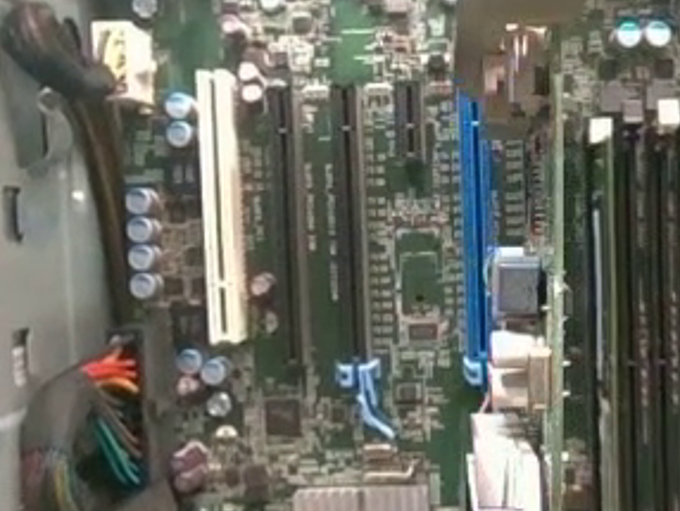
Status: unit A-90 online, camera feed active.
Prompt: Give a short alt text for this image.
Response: Computer motherboard with expansion slots

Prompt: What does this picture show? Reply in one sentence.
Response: It shows a close view of a green computer circuit board with several long expansion slots, small round capacitors and bundles of cables at the left.

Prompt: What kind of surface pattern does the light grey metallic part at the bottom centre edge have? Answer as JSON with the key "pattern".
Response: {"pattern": "ridged"}

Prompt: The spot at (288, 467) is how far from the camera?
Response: about 315 millimeters

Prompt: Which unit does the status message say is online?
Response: A-90

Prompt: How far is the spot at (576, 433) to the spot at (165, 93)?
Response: about 175 millimeters

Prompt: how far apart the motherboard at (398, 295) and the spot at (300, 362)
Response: about 38 millimeters

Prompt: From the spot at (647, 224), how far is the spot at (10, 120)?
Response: about 191 millimeters

